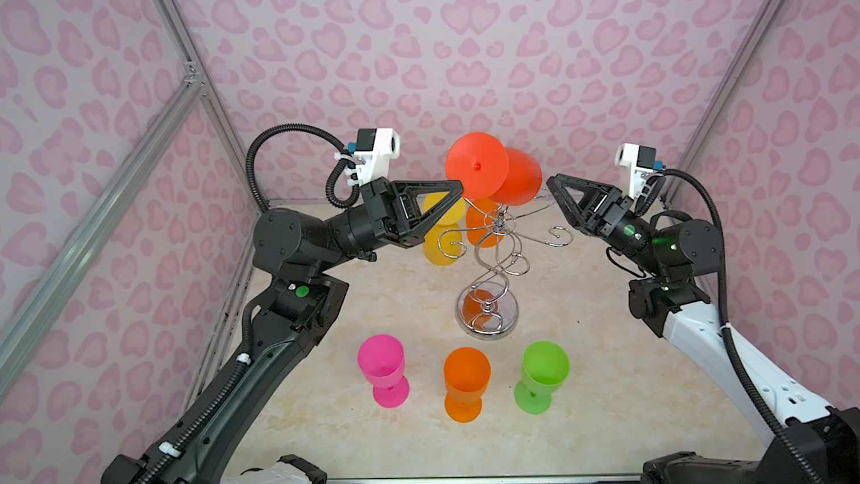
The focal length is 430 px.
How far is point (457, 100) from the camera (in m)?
1.031
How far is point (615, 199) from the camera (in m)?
0.576
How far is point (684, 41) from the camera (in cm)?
92.6
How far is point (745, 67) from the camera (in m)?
0.931
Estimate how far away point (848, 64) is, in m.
0.725
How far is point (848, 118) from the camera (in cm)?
72.7
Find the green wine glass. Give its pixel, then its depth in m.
(546, 368), 0.807 m
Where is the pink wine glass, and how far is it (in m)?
(381, 358), 0.792 m
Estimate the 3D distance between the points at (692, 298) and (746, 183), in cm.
56.5
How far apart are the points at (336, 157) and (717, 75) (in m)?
0.931
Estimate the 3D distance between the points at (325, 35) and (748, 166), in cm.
97.9
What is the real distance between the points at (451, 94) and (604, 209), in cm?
57.0
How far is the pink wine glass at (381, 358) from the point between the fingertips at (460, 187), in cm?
43.3
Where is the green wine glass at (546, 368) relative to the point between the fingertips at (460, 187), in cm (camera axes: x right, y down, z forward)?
17.5, 30.4, 31.5
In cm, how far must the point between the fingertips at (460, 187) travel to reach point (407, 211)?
6.7
